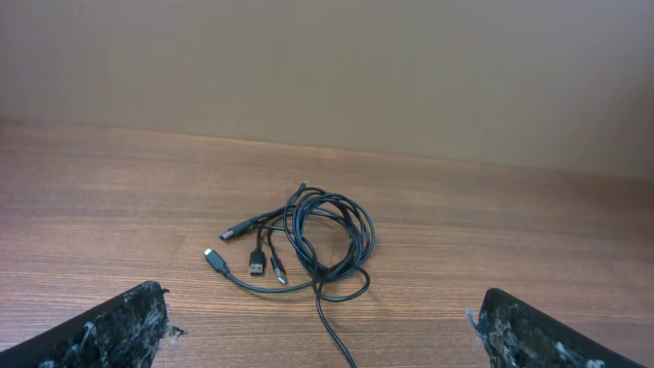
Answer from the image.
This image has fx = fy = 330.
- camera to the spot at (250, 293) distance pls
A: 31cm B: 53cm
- A
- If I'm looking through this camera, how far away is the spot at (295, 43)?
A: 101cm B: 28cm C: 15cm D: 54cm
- D
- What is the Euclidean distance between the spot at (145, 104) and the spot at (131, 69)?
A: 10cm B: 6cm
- B
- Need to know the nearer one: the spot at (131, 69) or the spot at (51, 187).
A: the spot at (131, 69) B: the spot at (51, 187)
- B
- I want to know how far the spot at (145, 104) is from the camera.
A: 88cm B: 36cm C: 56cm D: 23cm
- C
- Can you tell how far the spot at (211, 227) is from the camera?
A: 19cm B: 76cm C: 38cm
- C
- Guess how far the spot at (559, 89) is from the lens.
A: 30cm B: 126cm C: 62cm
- C
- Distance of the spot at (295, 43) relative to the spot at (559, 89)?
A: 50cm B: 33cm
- A
